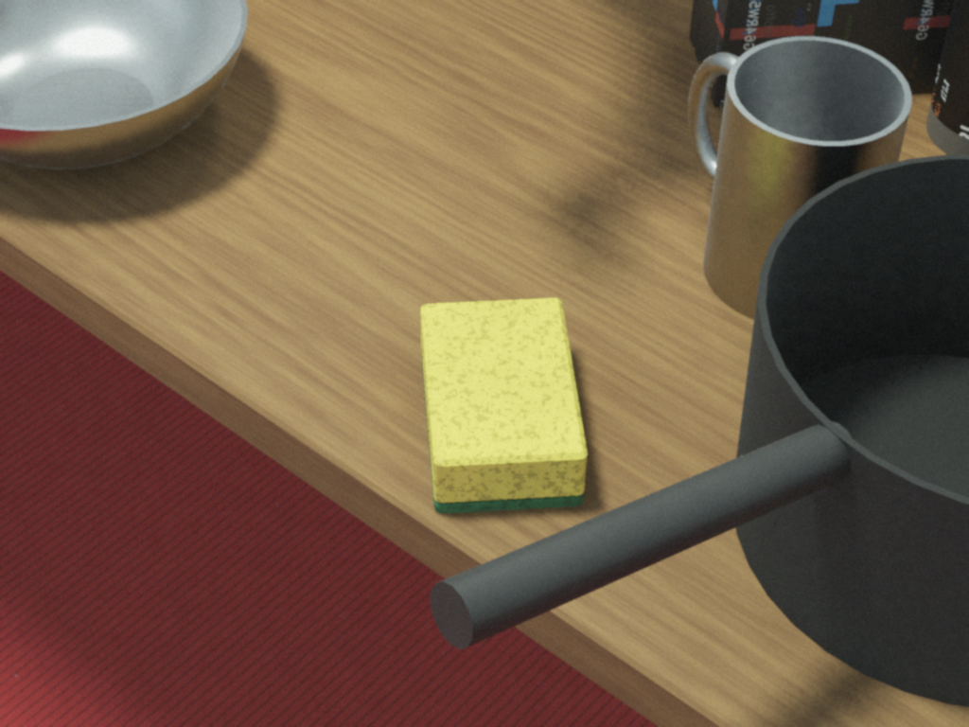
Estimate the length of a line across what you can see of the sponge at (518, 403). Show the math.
Real size ≈ 6.4 cm
Endpoints: (426, 411), (577, 398)
Apparent size = sqrt((577 - 426)^2 + (411 - 398)^2) = 152 px
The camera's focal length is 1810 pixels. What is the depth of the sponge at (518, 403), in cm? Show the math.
Distance = focal length * real size / apparent size = 1810 * 6.4 / 152 = 76.2 cm
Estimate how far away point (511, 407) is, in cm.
75.8
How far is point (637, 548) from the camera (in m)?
0.582
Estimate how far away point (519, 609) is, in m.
0.556
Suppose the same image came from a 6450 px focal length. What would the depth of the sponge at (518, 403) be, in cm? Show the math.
Distance = focal length * real size / apparent size = 6450 * 6.4 / 152 = 271.6 cm
